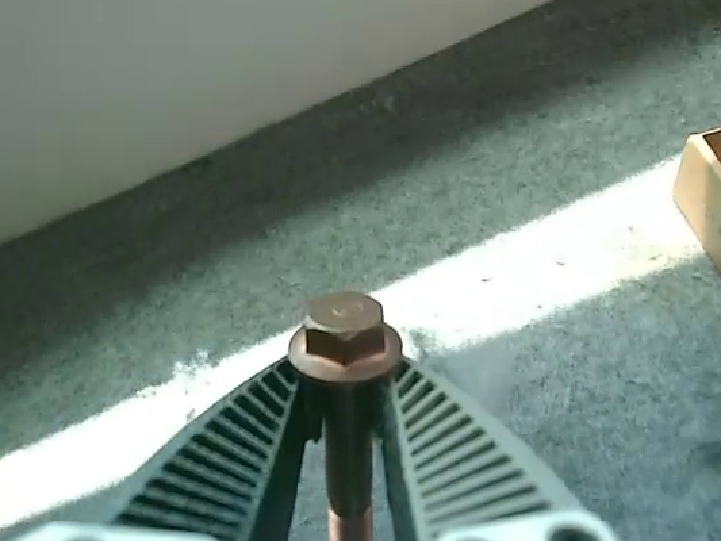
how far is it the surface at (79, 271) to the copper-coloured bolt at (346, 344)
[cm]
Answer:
My estimate is 39.1 cm.
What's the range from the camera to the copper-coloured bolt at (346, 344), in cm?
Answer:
It's 10.9 cm away.
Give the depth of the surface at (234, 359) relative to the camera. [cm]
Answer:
It's roughly 37.0 cm from the lens.
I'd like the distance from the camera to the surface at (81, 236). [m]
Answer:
0.464 m from the camera.
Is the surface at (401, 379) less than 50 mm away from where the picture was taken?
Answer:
no
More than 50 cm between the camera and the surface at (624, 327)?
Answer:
no
